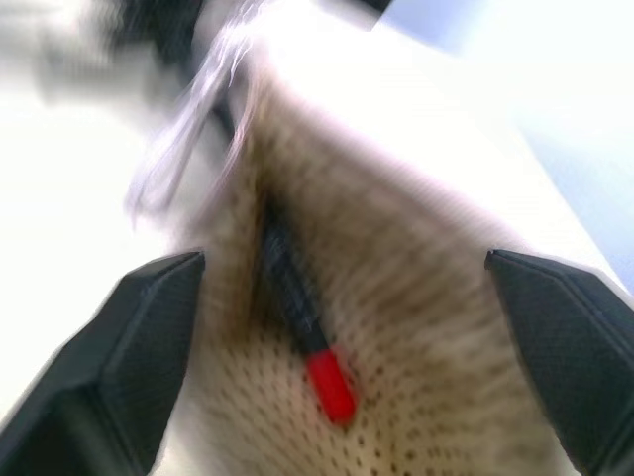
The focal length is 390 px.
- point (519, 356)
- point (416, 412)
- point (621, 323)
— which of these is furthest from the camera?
point (416, 412)

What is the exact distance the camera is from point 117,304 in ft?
0.222

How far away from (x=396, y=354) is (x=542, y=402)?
7.8 centimetres

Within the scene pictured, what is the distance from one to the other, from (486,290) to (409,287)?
4.0cm

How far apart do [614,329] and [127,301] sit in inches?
3.17

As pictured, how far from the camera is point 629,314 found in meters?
0.064

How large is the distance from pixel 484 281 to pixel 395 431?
83 millimetres

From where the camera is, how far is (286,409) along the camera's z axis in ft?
0.516

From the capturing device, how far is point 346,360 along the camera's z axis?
0.545ft

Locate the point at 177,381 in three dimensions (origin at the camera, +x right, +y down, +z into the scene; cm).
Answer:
(-2.7, 2.9, 7.9)

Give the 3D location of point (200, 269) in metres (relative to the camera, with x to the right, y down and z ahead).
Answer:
(-0.028, 0.008, 0.099)

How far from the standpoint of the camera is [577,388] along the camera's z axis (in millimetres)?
67

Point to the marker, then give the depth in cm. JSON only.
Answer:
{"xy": [302, 322], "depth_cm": 17.0}

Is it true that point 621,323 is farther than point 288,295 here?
No

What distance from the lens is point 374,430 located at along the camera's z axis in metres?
0.157

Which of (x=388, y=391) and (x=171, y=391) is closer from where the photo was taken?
(x=171, y=391)

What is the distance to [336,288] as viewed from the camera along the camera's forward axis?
0.166 m

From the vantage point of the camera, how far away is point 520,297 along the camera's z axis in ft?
0.282
